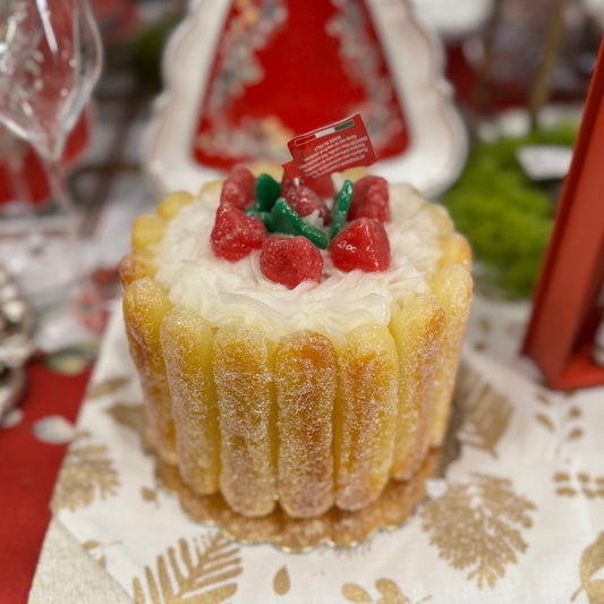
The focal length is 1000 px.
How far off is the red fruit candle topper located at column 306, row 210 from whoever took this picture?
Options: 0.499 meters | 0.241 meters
0.499 meters
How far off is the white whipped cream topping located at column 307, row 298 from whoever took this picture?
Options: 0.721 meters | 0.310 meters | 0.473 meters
0.473 meters
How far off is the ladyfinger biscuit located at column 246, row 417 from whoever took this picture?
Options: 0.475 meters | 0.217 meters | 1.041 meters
0.475 meters
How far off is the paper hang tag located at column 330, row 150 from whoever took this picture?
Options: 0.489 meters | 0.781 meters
0.489 meters
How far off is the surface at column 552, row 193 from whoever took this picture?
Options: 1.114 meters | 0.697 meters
0.697 meters
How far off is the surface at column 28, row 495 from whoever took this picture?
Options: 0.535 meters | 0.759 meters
0.535 meters
